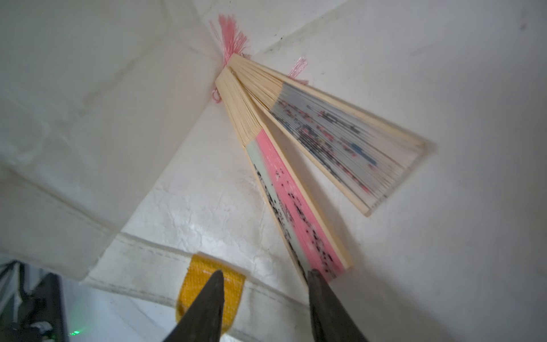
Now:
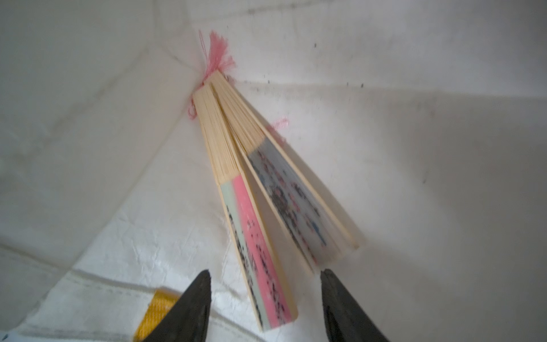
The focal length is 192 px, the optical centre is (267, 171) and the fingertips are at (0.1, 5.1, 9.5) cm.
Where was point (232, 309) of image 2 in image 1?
[275, 275]
